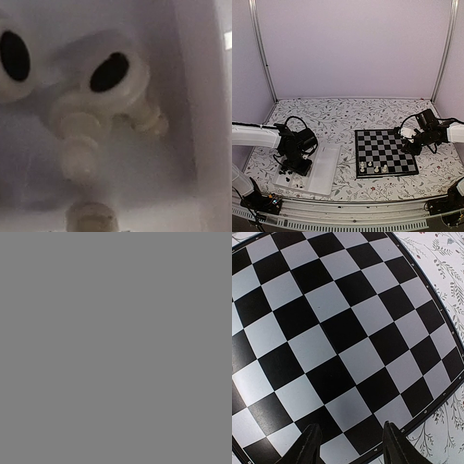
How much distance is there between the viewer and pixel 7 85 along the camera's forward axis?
0.239ft

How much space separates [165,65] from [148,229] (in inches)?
2.28

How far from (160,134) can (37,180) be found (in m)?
0.038

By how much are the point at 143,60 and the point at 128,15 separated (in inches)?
0.46

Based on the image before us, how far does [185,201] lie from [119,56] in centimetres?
5.5

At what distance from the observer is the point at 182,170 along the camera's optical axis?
107 millimetres

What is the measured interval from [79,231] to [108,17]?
0.204 ft

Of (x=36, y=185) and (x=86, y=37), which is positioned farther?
(x=36, y=185)

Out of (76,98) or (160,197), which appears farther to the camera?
(160,197)

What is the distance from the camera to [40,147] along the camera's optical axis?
9.9 centimetres

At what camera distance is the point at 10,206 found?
0.110 meters

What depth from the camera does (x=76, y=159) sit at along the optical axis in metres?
0.077

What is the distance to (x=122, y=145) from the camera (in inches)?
3.94

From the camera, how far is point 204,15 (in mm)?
82

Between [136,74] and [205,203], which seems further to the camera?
[205,203]

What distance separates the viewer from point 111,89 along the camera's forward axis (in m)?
0.078

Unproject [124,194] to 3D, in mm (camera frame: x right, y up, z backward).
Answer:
(3, -23, -110)

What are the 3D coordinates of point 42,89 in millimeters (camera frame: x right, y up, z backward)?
(-18, 6, -90)

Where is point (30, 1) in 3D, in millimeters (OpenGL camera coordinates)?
(-19, 25, -78)

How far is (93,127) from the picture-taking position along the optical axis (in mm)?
84
